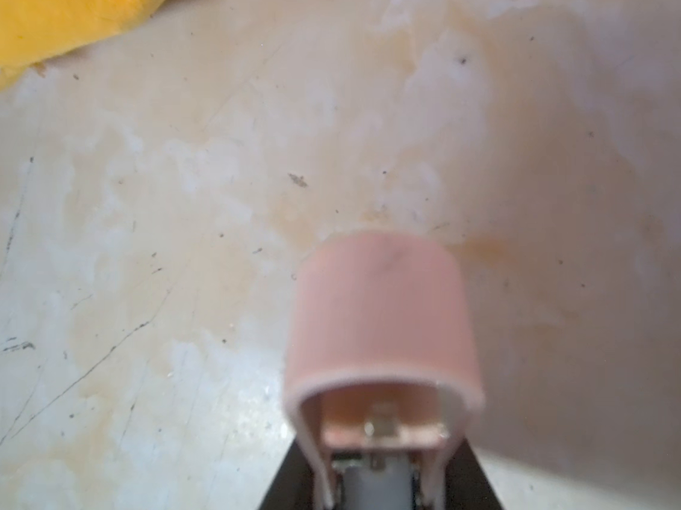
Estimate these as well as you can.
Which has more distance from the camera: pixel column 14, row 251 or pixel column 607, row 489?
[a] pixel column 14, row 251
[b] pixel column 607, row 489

[a] pixel column 14, row 251

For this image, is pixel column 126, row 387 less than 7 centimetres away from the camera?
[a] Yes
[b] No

[b] No

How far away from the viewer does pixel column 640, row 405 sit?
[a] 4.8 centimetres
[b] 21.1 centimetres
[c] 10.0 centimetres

[c] 10.0 centimetres

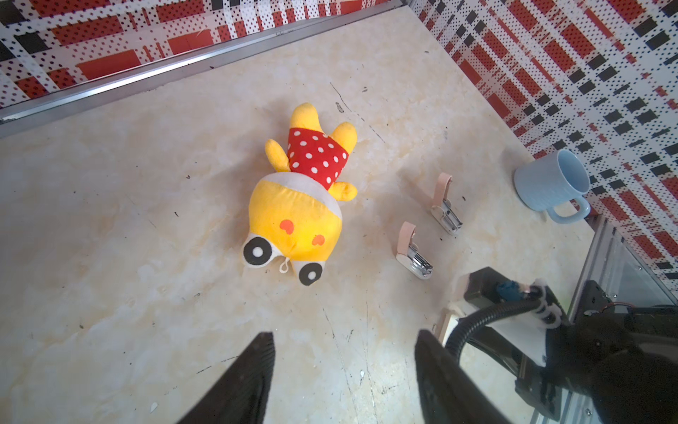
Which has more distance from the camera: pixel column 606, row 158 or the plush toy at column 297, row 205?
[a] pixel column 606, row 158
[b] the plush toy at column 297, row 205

[a] pixel column 606, row 158

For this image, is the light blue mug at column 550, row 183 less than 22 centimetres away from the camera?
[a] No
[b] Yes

[a] No

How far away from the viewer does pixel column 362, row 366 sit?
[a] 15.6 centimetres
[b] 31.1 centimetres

[b] 31.1 centimetres

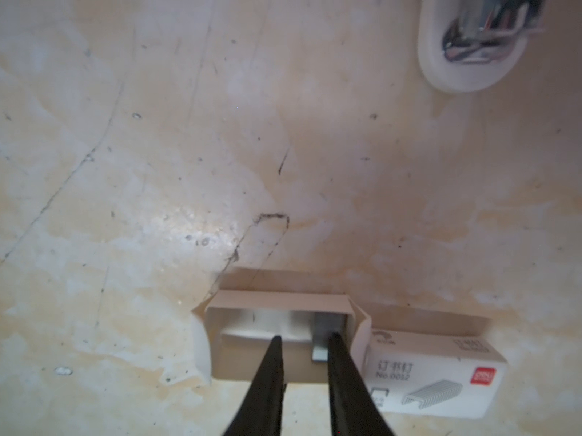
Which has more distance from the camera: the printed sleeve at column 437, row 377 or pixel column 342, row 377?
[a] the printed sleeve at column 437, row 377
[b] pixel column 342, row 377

[a] the printed sleeve at column 437, row 377

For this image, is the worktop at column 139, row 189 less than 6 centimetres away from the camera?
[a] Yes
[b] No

[b] No

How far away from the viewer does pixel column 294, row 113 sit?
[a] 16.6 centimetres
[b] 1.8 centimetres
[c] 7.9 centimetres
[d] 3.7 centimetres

[c] 7.9 centimetres

